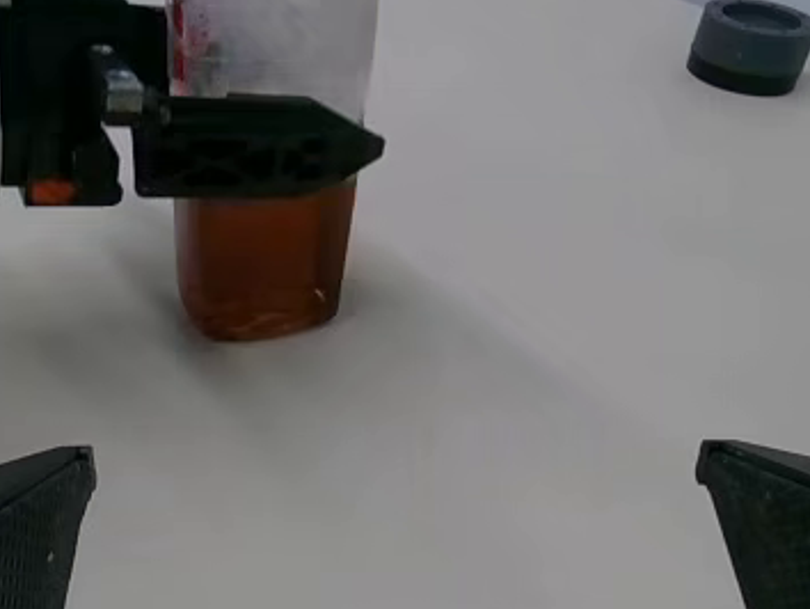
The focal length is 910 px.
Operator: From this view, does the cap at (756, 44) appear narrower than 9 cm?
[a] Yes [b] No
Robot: [a]
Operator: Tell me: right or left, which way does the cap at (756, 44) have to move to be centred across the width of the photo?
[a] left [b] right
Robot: [a]
